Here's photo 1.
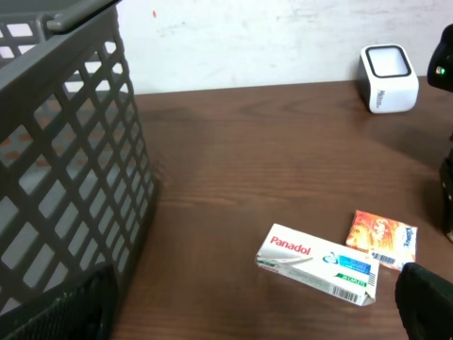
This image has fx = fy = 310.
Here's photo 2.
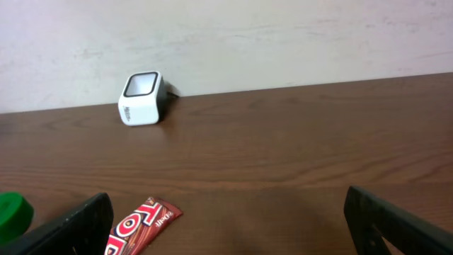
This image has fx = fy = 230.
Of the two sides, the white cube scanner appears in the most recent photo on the left.
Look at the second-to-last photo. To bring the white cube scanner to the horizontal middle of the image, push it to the left.
